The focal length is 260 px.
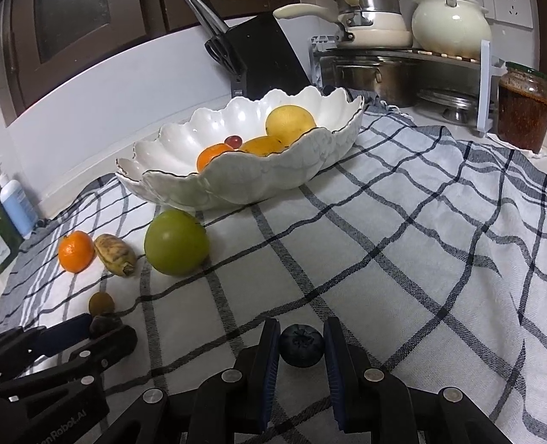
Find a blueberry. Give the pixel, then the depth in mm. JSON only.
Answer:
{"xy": [300, 345], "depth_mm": 98}

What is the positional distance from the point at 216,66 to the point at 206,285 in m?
0.53

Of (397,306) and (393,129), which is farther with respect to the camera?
(393,129)

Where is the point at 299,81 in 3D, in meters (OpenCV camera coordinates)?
(0.045, -0.296, 0.493)

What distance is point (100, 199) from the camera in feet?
1.28

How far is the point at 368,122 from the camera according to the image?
38.5cm

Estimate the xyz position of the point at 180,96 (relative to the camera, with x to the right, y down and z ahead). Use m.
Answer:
(-0.209, -0.281, 0.510)

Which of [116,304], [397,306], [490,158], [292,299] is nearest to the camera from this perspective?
[397,306]

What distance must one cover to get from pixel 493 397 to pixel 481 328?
4.3cm

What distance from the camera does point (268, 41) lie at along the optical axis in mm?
422

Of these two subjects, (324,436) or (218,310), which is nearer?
(324,436)

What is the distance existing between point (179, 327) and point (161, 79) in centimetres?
52.8

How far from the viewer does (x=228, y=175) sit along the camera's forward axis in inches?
7.21

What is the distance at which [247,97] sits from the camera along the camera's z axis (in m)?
0.46

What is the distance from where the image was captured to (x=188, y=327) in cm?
15.0

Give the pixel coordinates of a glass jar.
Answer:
(525,106)

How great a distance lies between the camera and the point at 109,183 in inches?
16.62

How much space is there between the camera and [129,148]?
1.622ft

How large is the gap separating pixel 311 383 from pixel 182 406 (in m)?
0.07
